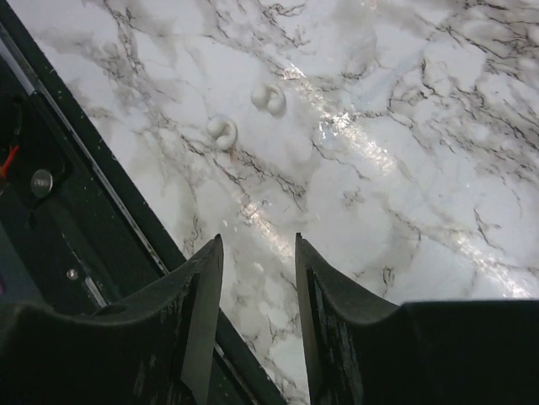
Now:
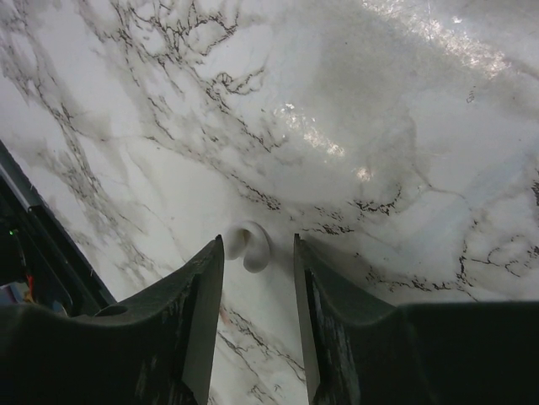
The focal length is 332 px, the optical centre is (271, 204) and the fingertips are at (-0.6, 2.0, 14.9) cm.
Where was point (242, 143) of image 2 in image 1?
[280, 41]
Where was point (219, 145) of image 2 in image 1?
[263, 42]
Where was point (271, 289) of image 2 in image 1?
[278, 130]
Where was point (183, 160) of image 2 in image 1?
[232, 51]
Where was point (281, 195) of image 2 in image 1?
[299, 71]
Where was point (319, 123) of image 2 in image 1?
[329, 34]
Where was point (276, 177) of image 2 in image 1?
[298, 61]
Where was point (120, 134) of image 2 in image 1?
[180, 32]
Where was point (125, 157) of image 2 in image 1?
[180, 48]
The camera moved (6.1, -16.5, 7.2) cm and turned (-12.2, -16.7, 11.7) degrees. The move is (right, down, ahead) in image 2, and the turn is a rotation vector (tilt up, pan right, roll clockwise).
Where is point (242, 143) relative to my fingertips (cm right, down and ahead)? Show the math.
Match in image 1: (280, 41)
Lens distortion: small
With the camera's turn undone = (280, 41) rotated by (12.2, 16.7, -11.7) degrees = (340, -77)
Disparity in y = -77 - 143 = -220 px
Pixels from centre = -77 - 204 = -281 px
Depth = (focal length × move down - pixels from centre × move ahead) / disparity = (332 × (-16.5) - (-281) × 7.2) / (-220) = (-5478 - (-2023.2)) / (-220) = -3454.8 / (-220) = 15.7 cm
Right of the camera = (x - centre x) × depth / focal length = (242 - 271) × 15.7 / 332 = -1.4 cm
Down from the camera = (y - centre y) × depth / focal length = (143 - 204) × 15.7 / 332 = -2.9 cm
Offset = (right, down, depth) - fingertips = (-1.4, -2.9, 15.7) - (-0.6, 2.0, 14.9) = (-0.8, -4.9, 0.8) cm
Between the fingers? no
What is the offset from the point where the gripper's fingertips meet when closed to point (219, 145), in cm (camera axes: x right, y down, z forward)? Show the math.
Match in image 1: (263, 42)
Lens distortion: small
With the camera's turn undone = (263, 42) rotated by (12.2, 16.7, -11.7) degrees = (320, -67)
Disparity in y = -67 - 145 = -212 px
Pixels from centre = -67 - 204 = -271 px
Depth = (focal length × move down - pixels from centre × move ahead) / disparity = (332 × (-16.5) - (-271) × 7.2) / (-212) = (-5478 - (-1951.2)) / (-212) = -3526.8 / (-212) = 16.6 cm
Right of the camera = (x - centre x) × depth / focal length = (219 - 271) × 16.6 / 332 = -2.6 cm
Down from the camera = (y - centre y) × depth / focal length = (145 - 204) × 16.6 / 332 = -3.0 cm
Offset = (right, down, depth) - fingertips = (-2.6, -3.0, 16.6) - (-0.6, 2.0, 14.9) = (-2.0, -5.0, 1.7) cm
Between the fingers? no
